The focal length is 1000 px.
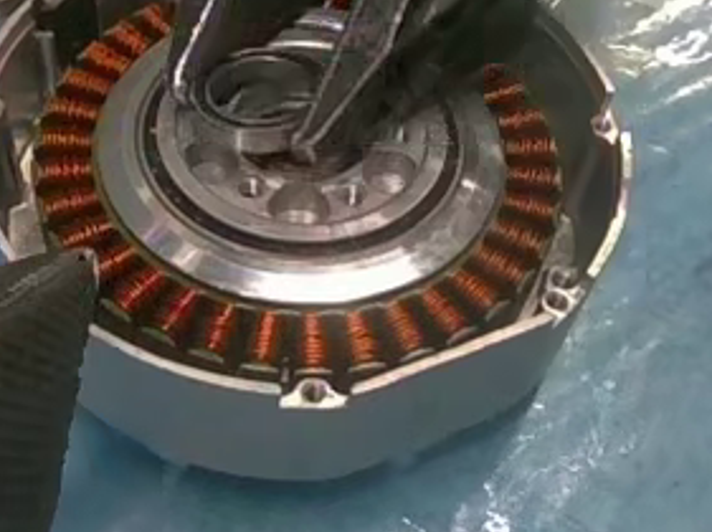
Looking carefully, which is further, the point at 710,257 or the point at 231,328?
the point at 710,257

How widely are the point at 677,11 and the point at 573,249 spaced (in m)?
0.110

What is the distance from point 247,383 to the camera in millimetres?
114

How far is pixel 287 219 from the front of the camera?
0.443ft

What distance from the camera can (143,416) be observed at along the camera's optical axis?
12.6cm

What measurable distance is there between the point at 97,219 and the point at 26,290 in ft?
0.166

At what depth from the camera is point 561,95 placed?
0.151 metres

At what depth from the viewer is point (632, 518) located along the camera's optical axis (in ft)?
0.513

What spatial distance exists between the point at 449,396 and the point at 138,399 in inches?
1.55

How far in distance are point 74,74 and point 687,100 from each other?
0.128 metres

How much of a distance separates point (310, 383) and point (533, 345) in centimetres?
3.1

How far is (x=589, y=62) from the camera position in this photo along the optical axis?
5.83 inches

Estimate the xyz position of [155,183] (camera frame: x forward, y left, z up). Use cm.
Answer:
(13.6, 2.8, 1.1)

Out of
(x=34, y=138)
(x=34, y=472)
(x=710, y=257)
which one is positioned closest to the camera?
(x=34, y=472)

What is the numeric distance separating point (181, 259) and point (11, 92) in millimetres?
40

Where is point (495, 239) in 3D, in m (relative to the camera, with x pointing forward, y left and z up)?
(0.137, -0.019, 0.004)

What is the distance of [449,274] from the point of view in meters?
0.134

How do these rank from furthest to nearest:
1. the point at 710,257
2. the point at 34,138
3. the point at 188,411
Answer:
the point at 710,257
the point at 34,138
the point at 188,411

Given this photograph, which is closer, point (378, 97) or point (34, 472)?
point (34, 472)

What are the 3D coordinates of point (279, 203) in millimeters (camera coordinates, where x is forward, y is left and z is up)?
(136, 11, 9)

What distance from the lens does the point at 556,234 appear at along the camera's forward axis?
0.141 metres

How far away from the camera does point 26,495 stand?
85 millimetres

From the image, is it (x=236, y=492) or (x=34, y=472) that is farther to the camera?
(x=236, y=492)
